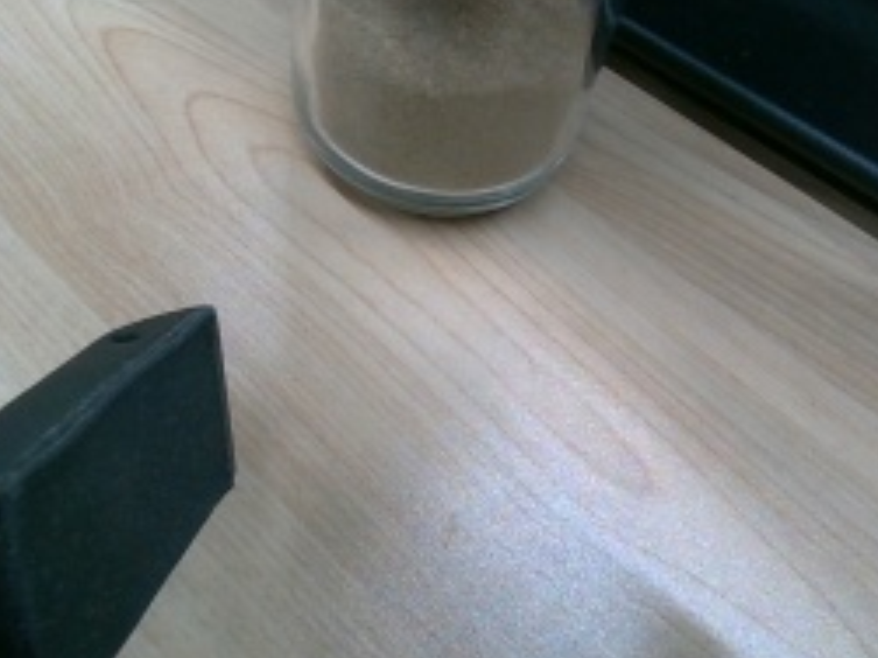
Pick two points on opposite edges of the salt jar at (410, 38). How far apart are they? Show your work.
Physical size ≈ 5.7 cm
Endpoints: (295, 38), (603, 38)
Size in the image = 603 - 295 = 308 px
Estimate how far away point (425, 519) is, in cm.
11.5
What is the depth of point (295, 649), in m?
0.10
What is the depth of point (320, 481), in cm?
11.5
